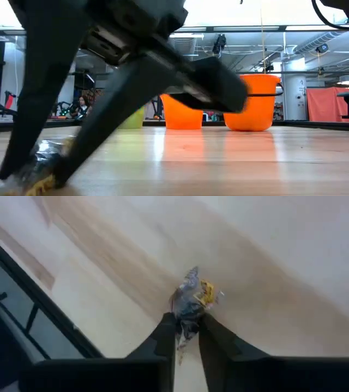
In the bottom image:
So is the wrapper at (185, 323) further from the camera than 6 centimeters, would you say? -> Yes.
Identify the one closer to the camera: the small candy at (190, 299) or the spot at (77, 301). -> Comparing the small candy at (190, 299) with the spot at (77, 301), the nearer to the camera is the small candy at (190, 299).
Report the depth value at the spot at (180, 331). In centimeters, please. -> The spot at (180, 331) has a depth from the camera of 10.2 centimeters.
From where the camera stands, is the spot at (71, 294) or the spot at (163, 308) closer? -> In the comparison between the spot at (71, 294) and the spot at (163, 308), the closer to the camera is the spot at (163, 308).
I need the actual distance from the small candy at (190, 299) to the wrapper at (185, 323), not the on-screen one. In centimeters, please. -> Straight-line distance, the small candy at (190, 299) to the wrapper at (185, 323): 1.4 centimeters.
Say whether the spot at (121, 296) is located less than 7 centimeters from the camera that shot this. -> No.
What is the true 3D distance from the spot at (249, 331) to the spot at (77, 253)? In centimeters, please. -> The spot at (77, 253) lies at a distance from the spot at (249, 331) of about 12.8 centimeters.
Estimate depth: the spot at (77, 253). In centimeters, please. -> The depth at the spot at (77, 253) is 13.0 centimeters.
